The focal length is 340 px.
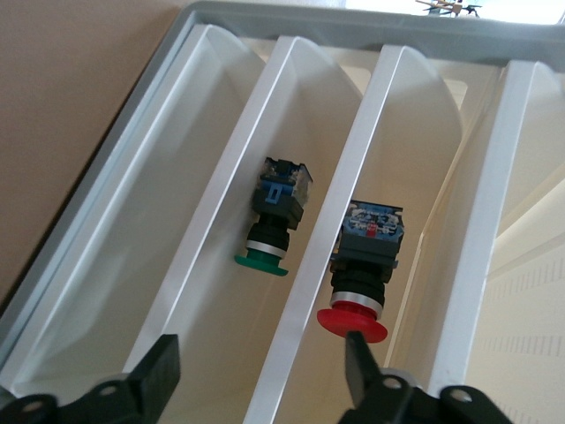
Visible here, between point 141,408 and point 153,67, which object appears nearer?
point 141,408

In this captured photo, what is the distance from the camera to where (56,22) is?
17.1 cm

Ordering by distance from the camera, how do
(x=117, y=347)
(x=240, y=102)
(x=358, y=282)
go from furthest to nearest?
(x=240, y=102), (x=117, y=347), (x=358, y=282)

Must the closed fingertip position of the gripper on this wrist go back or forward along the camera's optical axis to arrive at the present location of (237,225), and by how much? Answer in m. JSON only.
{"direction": "forward", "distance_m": 0.055}

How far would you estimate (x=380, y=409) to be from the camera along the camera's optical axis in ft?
0.31

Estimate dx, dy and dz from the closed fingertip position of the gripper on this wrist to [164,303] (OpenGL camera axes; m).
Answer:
(-0.050, 0.019, -0.006)

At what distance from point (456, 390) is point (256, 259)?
14.4 cm

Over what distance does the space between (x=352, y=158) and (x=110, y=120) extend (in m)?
0.15

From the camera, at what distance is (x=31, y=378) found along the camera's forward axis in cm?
18.5

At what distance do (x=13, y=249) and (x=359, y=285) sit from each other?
0.618 ft

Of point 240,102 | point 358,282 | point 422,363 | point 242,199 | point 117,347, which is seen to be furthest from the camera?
point 240,102

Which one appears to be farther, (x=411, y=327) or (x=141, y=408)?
(x=411, y=327)

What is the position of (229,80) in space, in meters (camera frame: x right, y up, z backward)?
(-0.043, 0.106, -0.268)

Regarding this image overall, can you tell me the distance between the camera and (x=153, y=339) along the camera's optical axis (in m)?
0.17

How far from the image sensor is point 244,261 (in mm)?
224

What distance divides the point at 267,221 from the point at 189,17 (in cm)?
14.7

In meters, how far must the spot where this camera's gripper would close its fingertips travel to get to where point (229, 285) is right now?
0.07

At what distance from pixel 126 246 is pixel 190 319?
0.224 feet

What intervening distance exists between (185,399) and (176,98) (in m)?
0.20

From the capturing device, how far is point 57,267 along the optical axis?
18.9 cm

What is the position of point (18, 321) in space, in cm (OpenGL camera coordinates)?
(-14.2, -5.6, -18.1)

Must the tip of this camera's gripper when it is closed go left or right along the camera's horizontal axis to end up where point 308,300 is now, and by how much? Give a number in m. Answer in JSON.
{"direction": "right", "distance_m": 0.021}

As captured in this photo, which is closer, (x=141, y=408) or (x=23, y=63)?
(x=141, y=408)

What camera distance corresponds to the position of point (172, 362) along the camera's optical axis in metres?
0.14

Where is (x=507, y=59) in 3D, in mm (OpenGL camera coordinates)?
(119, 84, -182)

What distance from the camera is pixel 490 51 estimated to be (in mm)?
182

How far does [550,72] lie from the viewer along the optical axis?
177 millimetres
